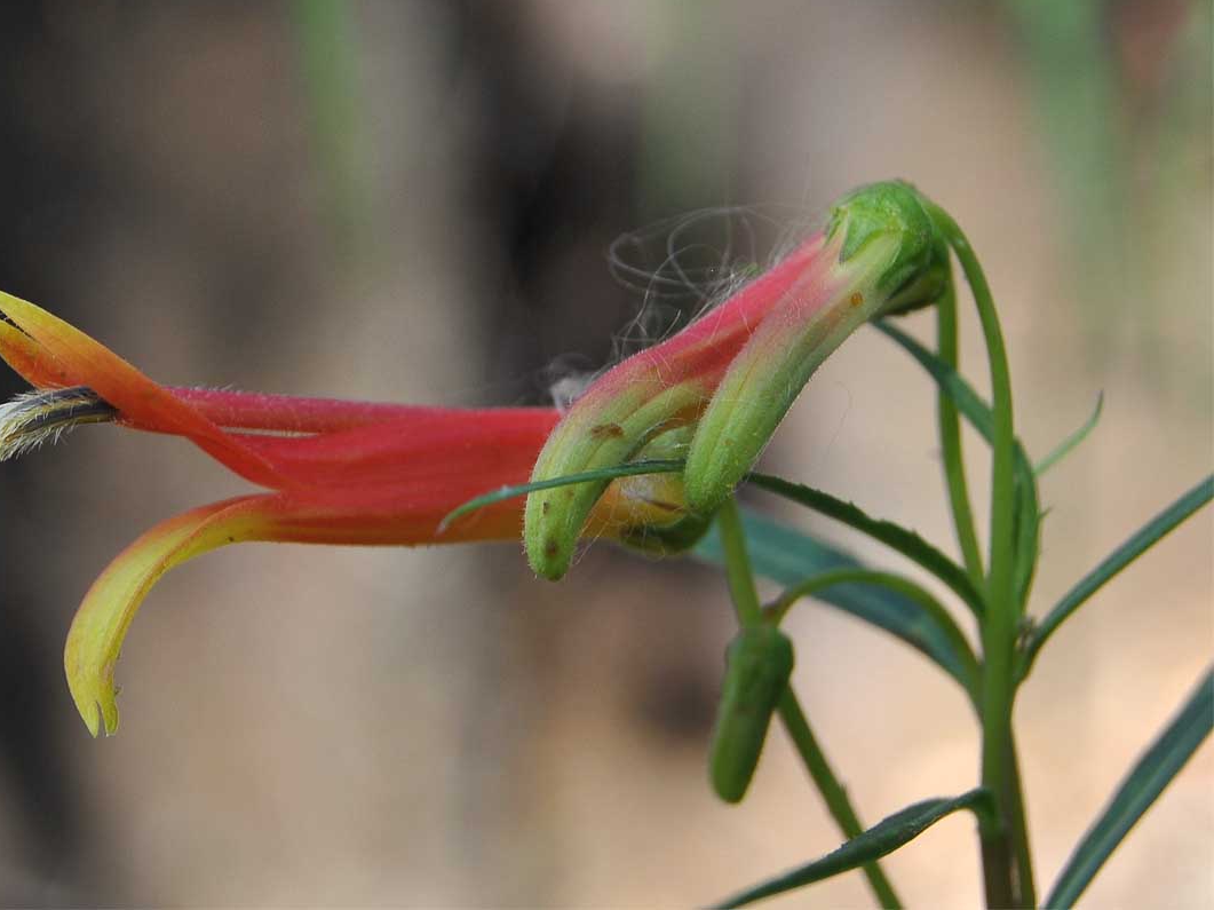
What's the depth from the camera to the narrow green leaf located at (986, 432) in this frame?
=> about 3.9 inches
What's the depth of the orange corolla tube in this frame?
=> about 3.4 inches
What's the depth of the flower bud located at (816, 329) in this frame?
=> about 3.3 inches
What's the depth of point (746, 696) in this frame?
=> about 3.7 inches
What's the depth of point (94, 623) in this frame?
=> about 3.2 inches
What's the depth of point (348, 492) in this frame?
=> about 3.5 inches
